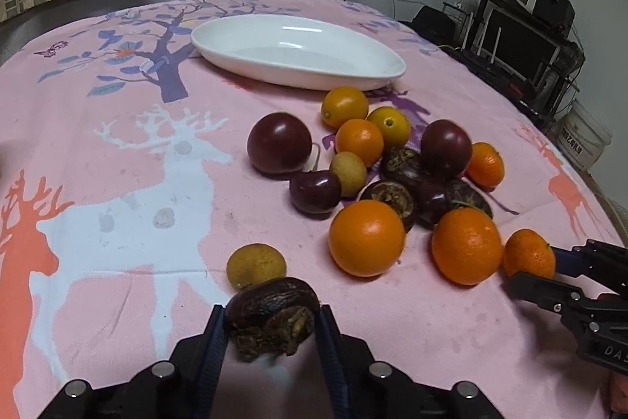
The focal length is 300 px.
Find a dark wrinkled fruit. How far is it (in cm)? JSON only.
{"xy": [270, 316], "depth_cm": 10.1}
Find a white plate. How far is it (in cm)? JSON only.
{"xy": [289, 51], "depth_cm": 32.4}
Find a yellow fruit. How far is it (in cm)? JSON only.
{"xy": [394, 125], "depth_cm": 19.2}
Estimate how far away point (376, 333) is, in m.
0.131
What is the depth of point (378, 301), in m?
0.141
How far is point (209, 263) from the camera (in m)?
0.146
